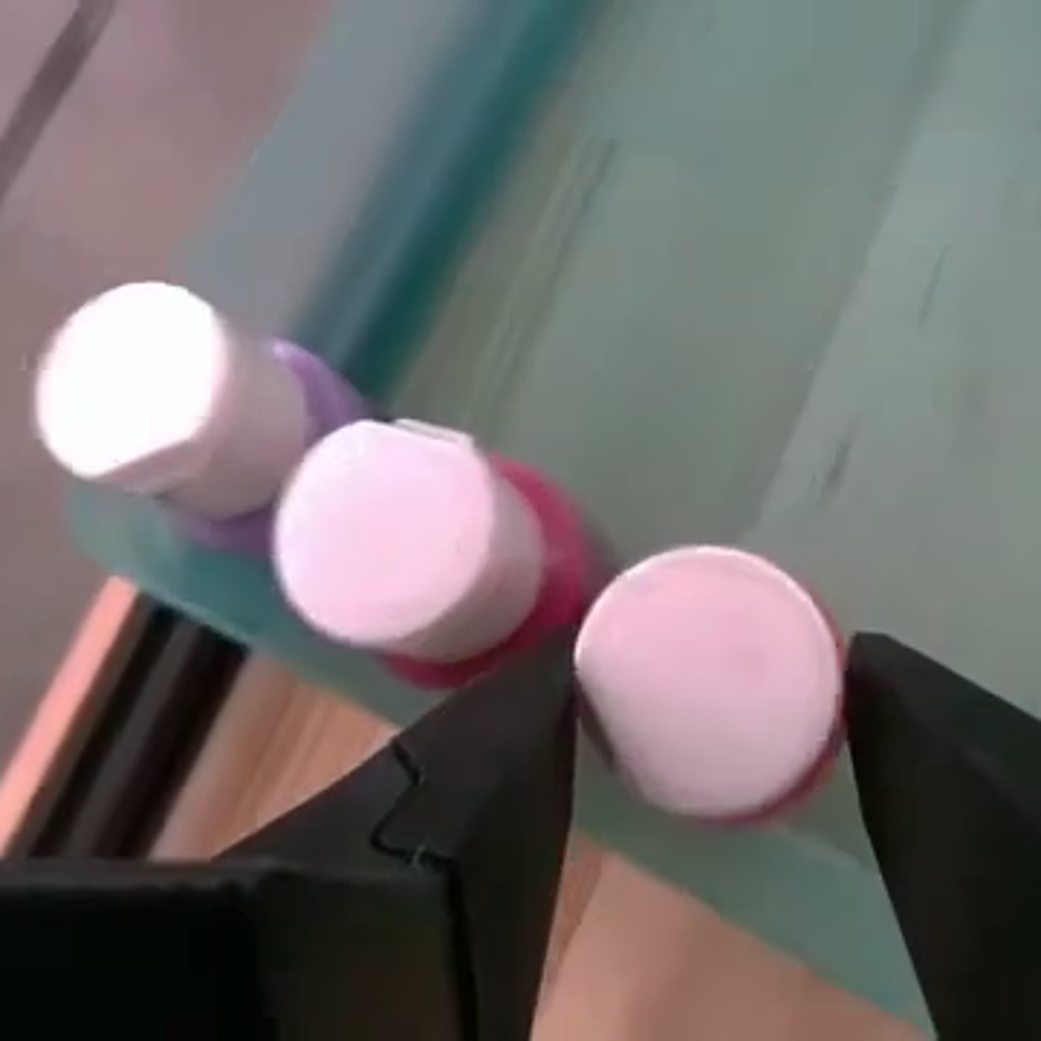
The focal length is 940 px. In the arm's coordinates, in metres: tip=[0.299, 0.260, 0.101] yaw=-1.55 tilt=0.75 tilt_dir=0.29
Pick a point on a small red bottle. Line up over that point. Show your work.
Small red bottle: at (701, 680)
Spot straight below the gripper: (720, 691)
Error right in the picture ≈ 0.000 m
Error up in the picture ≈ -0.002 m
Picture right, in the arm's axes = (cos(yaw), sin(yaw)) = (cos(-1.55), sin(-1.55)) = (0.021, -1.000)
Picture up, in the arm's axes = (-sin(yaw), cos(yaw)) = (1.000, 0.021)
Move = error right × picture right + error up × picture up = 0.000 × (0.021, -1.000) + (-0.002) × (1.000, 0.021) = (-0.002, 0.000) m
New position = tip + move = (0.299, 0.260) + (-0.002, 0.000) = (0.297, 0.260) m
Length of the move = √((-0.002)² + 0.000²) = 0.002 m
Lined up already (within 0.02 m)? 0.002 < 0.02, so yes
